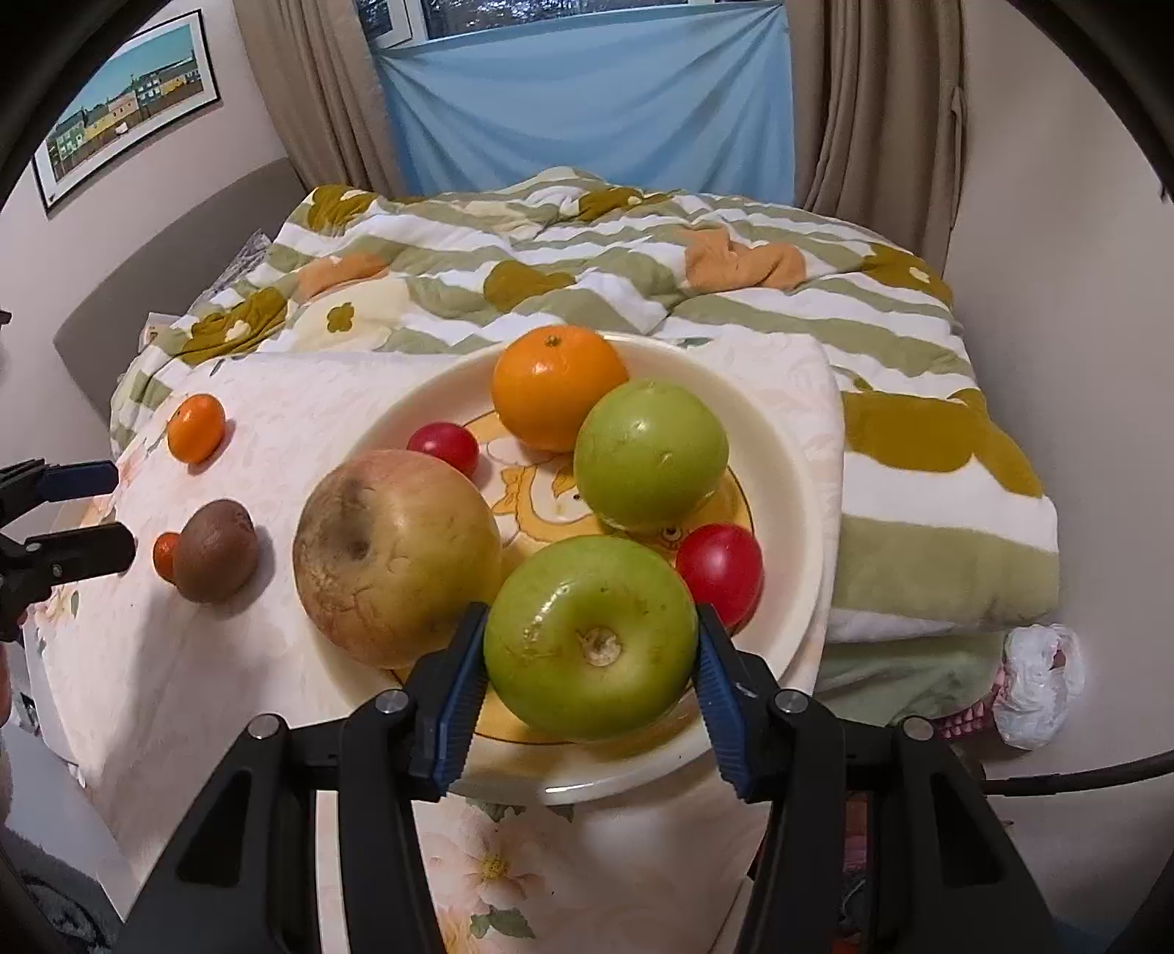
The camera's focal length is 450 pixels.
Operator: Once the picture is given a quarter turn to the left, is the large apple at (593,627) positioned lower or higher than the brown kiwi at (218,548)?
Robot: higher
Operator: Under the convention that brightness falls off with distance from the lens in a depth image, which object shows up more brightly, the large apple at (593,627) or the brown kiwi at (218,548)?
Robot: the large apple
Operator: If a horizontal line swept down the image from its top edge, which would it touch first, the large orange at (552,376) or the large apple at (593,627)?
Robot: the large orange
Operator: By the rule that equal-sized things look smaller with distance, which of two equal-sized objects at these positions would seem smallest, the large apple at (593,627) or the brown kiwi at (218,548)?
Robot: the brown kiwi
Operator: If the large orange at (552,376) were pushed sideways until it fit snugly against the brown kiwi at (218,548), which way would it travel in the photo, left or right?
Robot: left
